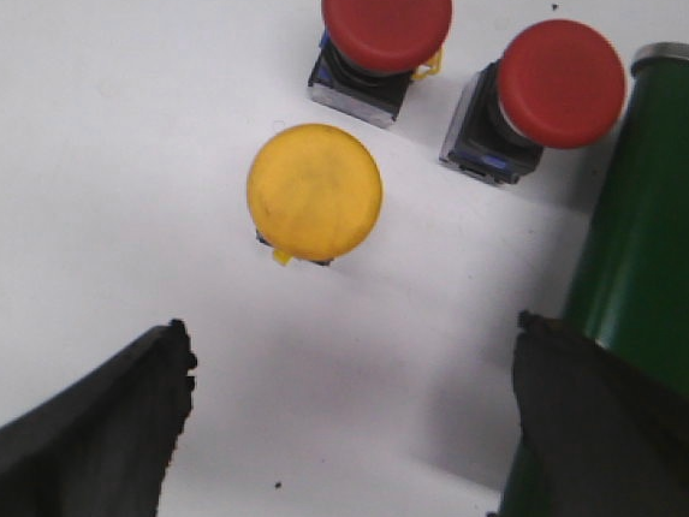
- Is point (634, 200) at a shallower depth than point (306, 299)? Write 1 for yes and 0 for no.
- 1
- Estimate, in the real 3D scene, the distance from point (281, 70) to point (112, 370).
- Around 17.2cm, point to point.
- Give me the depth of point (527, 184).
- I'd say 24.5cm.
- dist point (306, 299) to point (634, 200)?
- Close to 12.4cm.
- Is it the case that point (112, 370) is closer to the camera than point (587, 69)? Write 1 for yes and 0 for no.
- 1
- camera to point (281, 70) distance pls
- The camera is 23.8cm from point (281, 70).
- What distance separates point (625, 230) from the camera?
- Its depth is about 17.7cm.
